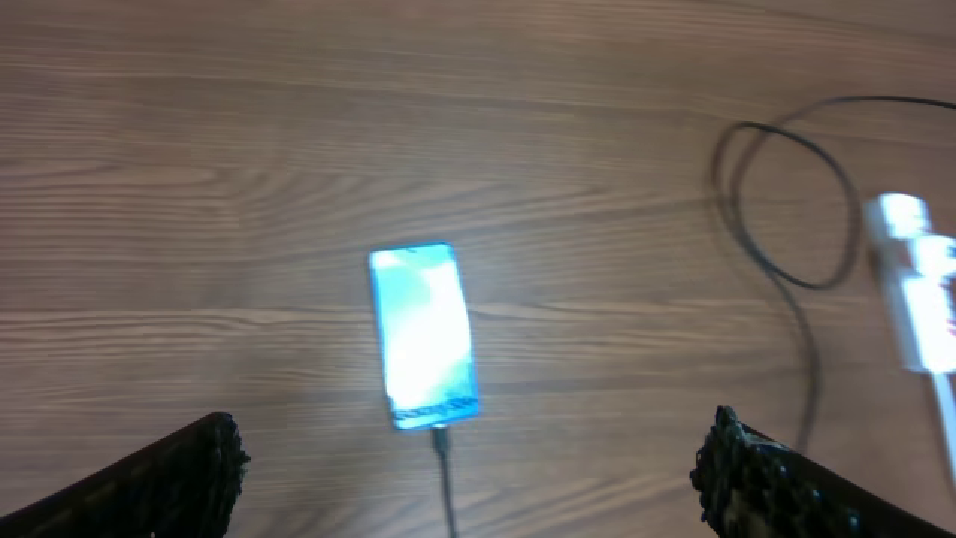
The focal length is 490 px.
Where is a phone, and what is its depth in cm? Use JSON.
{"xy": [416, 281], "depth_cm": 43.3}
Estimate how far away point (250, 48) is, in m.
0.45
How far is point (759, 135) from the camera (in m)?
0.58
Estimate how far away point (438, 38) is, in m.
0.50
